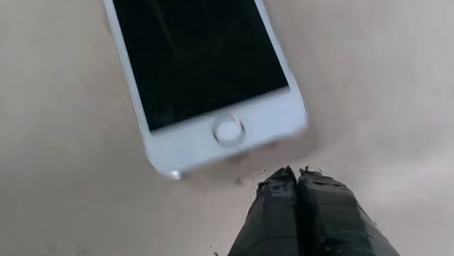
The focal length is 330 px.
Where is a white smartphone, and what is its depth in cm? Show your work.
Location: (216, 91)
Edges: (124, 69), (270, 26)
Size in the image = √((270 − 124)² + (69 − 26)²) = 152 px
True size ≈ 5.8 cm
Distance = focal length × true size ÷ size in the image = 330 × 5.8 ÷ 152 = 12.6 cm
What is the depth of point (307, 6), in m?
0.147
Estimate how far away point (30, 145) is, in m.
0.135
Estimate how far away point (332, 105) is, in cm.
14.3
